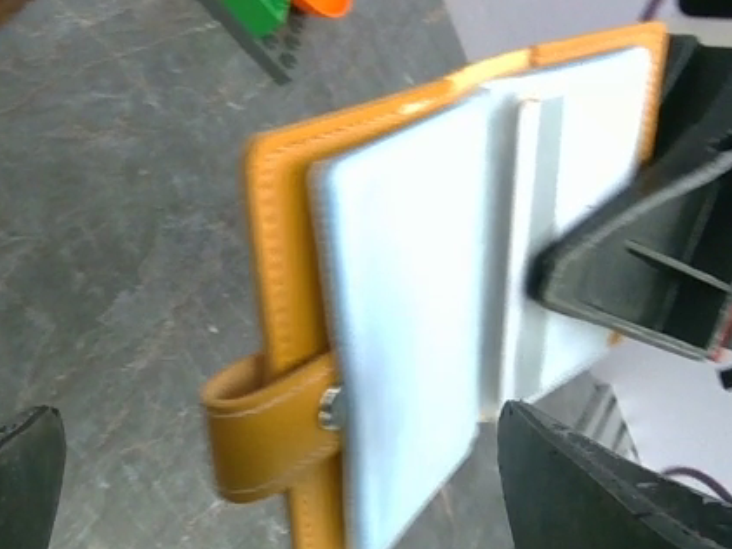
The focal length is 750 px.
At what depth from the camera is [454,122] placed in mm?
162

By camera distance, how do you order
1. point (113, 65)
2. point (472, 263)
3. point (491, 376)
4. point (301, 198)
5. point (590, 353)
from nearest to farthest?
point (301, 198), point (472, 263), point (491, 376), point (590, 353), point (113, 65)

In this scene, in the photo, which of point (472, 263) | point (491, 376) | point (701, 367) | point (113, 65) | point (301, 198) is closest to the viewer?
point (301, 198)

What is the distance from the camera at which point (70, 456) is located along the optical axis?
0.824ft

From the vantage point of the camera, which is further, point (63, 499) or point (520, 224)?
point (63, 499)

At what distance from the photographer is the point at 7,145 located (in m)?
0.270

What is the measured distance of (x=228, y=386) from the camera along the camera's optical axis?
5.14 inches

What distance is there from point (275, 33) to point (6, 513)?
0.366 metres

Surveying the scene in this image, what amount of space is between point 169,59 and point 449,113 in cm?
24.3

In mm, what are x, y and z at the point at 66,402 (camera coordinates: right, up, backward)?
(-107, -46, -257)

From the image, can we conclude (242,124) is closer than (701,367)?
Yes

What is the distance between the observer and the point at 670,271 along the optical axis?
0.239m

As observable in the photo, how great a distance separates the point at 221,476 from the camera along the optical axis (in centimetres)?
12.9

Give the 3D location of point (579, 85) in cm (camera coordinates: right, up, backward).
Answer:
(5.3, 4.7, -19.8)

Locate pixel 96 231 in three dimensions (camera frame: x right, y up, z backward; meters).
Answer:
(-0.108, 0.017, -0.292)

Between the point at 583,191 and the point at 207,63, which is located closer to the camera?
the point at 583,191

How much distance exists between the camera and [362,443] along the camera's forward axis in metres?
0.150

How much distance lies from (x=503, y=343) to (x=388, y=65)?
411 millimetres

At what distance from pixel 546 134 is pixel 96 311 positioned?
0.586 feet

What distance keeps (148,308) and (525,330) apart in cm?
16.3

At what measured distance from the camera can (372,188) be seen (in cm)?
13.9

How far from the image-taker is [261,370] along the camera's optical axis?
0.136m

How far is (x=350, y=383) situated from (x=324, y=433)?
0.036 ft
